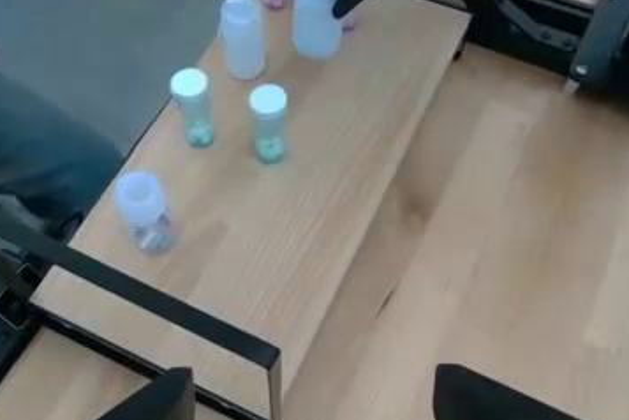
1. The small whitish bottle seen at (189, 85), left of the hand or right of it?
It's left for the small whitish bottle seen at (189, 85).
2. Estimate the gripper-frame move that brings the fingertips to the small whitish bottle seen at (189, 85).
The TCP reaches the small whitish bottle seen at (189, 85) after a tool-frame translation of 0.072 metres left, 0.055 metres up and 0.334 metres forward.
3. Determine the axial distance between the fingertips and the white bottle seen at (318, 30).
0.318 metres forward.
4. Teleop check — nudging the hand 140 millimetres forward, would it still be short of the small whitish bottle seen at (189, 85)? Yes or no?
yes
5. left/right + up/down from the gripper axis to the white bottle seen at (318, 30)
To line the gripper up with the white bottle seen at (318, 30) in its own frame, it should move 0.018 metres right and 0.089 metres up.
